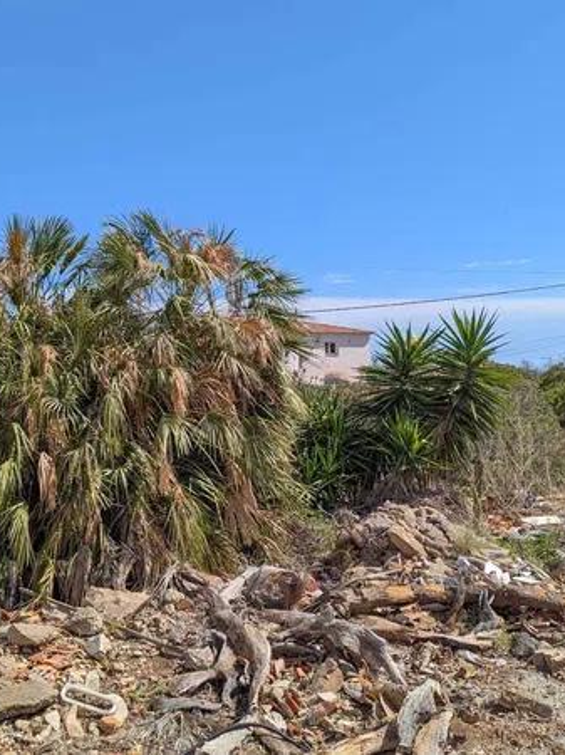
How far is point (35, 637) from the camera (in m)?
5.309
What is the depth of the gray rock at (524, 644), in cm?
534.0
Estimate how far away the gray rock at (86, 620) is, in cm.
551.6
